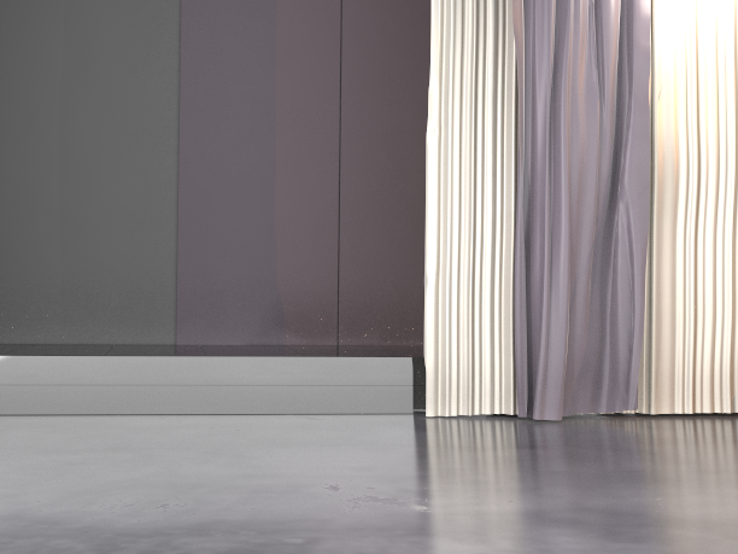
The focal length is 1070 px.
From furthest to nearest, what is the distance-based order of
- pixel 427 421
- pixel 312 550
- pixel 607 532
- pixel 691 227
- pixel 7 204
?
pixel 7 204 → pixel 691 227 → pixel 427 421 → pixel 607 532 → pixel 312 550

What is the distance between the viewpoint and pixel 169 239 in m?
6.46

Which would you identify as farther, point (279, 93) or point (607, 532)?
point (279, 93)

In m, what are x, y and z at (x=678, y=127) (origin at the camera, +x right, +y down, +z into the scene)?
(1.65, -0.80, 5.83)

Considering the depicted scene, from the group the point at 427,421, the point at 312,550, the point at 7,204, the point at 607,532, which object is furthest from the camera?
the point at 7,204

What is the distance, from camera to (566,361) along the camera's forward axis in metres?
5.48

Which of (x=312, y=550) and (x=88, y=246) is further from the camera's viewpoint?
(x=88, y=246)

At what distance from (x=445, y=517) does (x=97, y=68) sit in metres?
4.21

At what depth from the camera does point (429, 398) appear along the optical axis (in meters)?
5.55

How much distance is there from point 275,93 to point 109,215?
49.9 inches

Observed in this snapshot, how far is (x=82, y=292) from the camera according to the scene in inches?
250

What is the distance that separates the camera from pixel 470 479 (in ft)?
12.4

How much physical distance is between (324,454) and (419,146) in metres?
2.94

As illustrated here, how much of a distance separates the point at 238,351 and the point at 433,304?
3.73ft

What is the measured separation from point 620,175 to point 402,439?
1.98 m

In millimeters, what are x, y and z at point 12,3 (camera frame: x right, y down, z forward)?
(-2146, -1651, 6286)

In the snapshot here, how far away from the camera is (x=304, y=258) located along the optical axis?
21.6 ft

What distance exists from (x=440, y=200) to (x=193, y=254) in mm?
1702

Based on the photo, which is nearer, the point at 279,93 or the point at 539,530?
the point at 539,530

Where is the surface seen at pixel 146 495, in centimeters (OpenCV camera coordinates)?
(-71, 69, 337)

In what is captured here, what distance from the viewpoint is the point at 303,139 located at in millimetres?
6597

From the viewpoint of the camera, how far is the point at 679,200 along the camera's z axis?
5.83 meters

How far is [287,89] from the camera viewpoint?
658 centimetres
